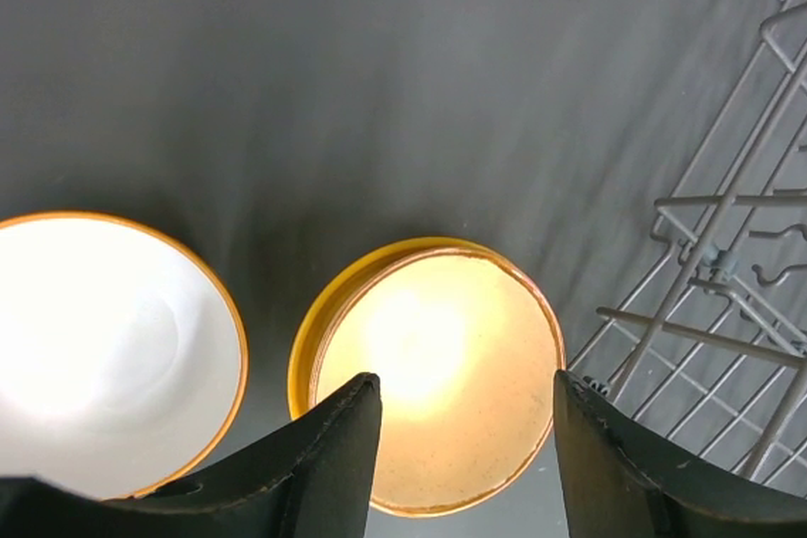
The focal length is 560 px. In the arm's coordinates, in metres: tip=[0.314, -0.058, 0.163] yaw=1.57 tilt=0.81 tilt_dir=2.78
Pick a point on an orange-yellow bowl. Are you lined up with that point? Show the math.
Orange-yellow bowl: pixel (433, 376)
Spot straight below the gripper: (377, 323)
Offset right in the picture ~ 0.029 m
Offset up in the picture ~ -0.030 m
Picture right, in the arm's axes = (cos(yaw), sin(yaw)) = (cos(1.57), sin(1.57)) = (0.001, 1.000)
Picture up, in the arm's axes = (-sin(yaw), cos(yaw)) = (-1.000, 0.001)
Move = offset right * picture right + offset up * picture up = 0.029 * (0.001, 1.000) + (-0.030) * (-1.000, 0.001) = (0.030, 0.029) m
Goal = tip + move = (0.314, -0.058) + (0.030, 0.029) = (0.344, -0.029) m
Distance to move = sqrt(0.030**2 + 0.029**2) = 0.042 m
Lined up (within 0.02 m)? 0.042 >= 0.02, so no
